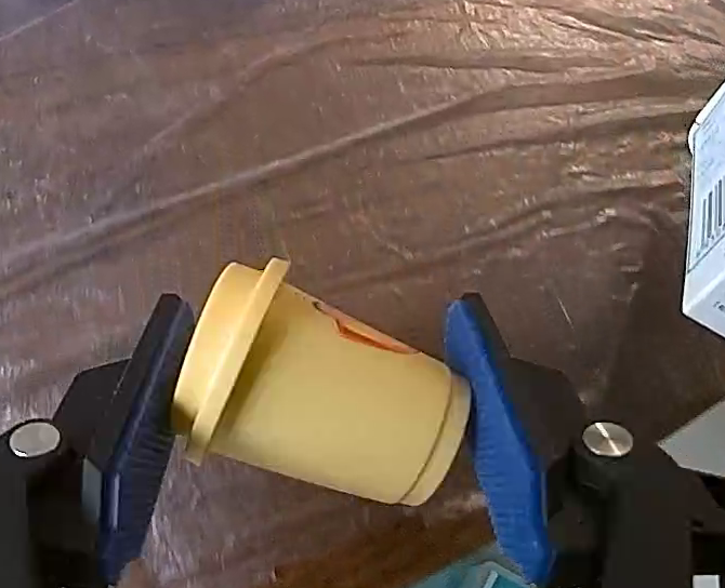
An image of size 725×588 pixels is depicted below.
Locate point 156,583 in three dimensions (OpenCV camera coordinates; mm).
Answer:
(-40, 60, 122)

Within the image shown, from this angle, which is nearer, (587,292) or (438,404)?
(438,404)

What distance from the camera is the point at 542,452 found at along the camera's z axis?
0.081 metres

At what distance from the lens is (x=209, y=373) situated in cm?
9.0

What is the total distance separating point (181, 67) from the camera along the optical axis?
17.5cm

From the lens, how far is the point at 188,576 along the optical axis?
0.406 ft

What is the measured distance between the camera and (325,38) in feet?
0.621

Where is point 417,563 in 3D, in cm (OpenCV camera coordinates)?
(1.2, 5.8, 13.4)

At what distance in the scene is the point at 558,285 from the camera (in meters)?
0.168

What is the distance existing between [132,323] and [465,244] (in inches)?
3.28

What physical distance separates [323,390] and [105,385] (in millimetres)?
30

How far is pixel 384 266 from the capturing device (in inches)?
6.34

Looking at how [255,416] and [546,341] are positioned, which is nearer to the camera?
[255,416]

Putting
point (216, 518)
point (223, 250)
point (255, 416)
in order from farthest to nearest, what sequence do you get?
1. point (223, 250)
2. point (216, 518)
3. point (255, 416)

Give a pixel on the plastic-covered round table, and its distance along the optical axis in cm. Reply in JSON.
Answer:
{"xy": [107, 123], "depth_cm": 16.3}

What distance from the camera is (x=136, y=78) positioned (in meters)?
0.172

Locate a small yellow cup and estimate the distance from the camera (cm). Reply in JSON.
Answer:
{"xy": [318, 399], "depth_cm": 9.2}

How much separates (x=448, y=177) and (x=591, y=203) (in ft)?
0.141

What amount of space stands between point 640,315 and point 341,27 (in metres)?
0.122
